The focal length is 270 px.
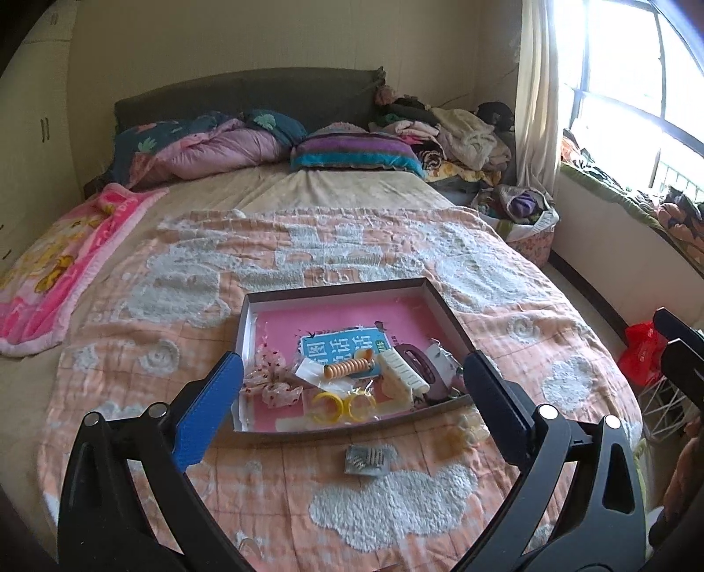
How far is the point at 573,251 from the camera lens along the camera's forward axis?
1.332 m

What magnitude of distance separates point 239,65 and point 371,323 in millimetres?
2220

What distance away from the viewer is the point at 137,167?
33.89 inches

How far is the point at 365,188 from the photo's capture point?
0.952 m

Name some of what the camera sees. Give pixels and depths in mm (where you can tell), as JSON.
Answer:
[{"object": "shallow box", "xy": [445, 308], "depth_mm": 403}, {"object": "coiled orange hair tie", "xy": [350, 366]}, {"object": "orange-and-white bedspread", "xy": [273, 264], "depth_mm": 522}, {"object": "blue card", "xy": [341, 341], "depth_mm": 373}, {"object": "dark maroon clip", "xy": [418, 363], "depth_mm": 325}, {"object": "sheer bow", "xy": [269, 381], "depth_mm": 286}]

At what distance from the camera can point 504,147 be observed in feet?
4.936

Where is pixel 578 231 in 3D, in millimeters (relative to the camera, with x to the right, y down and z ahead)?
(1455, -315, 1264)

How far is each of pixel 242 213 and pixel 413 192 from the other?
0.613 metres

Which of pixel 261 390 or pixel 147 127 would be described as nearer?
pixel 261 390

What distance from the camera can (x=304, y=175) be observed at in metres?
1.056

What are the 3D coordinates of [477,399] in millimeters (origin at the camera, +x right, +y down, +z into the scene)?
(50, 47, 91)

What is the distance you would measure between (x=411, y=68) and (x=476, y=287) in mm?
2145

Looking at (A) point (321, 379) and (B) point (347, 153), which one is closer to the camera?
(A) point (321, 379)

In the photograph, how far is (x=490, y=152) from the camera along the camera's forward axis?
1.475 metres

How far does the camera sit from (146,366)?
29.5 cm

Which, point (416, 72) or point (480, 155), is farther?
point (416, 72)

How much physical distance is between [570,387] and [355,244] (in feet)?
1.721

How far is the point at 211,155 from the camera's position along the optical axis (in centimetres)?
102.8
